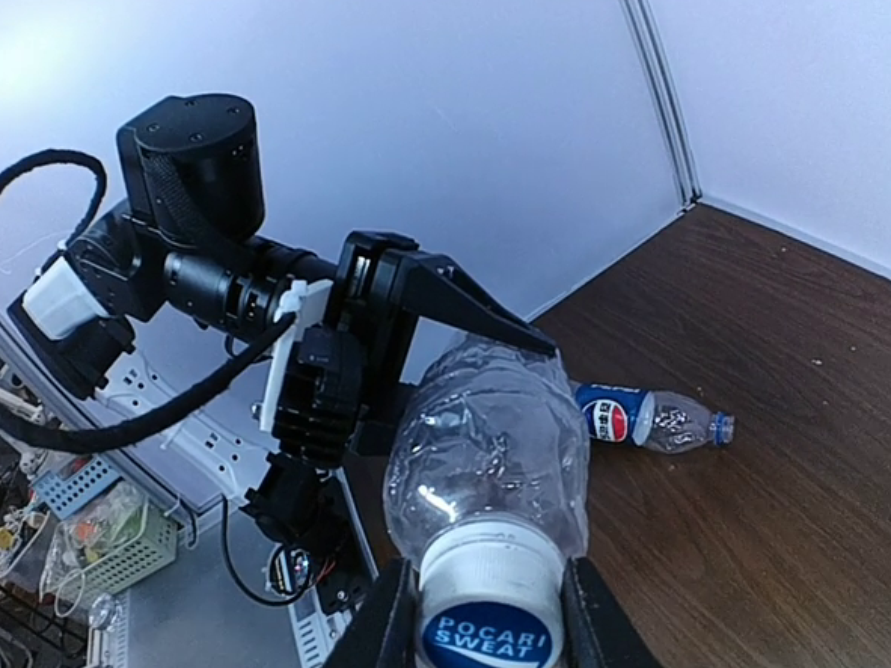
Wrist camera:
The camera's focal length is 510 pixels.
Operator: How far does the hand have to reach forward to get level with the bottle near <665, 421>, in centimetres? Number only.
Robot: 32.8
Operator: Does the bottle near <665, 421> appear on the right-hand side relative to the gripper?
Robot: yes
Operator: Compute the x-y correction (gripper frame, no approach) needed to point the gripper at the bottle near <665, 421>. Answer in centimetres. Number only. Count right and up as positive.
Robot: (17.8, -20.0)
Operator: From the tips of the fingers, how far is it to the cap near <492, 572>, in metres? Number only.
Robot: 0.013
